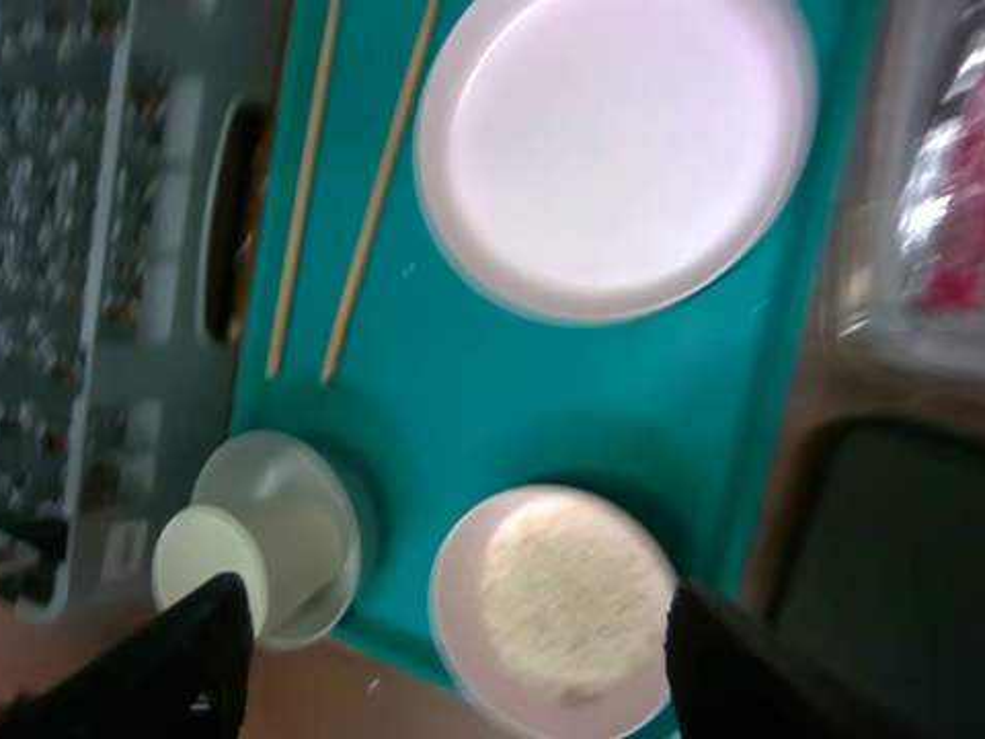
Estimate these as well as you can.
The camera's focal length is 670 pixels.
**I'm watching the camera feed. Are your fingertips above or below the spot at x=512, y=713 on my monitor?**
above

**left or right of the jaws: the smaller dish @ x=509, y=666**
right

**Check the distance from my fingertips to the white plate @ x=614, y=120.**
about 29.0 cm

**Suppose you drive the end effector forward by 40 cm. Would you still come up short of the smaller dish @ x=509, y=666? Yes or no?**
no

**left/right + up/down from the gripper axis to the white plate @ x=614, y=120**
7.6 cm right, 4.6 cm up

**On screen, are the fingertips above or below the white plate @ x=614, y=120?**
below

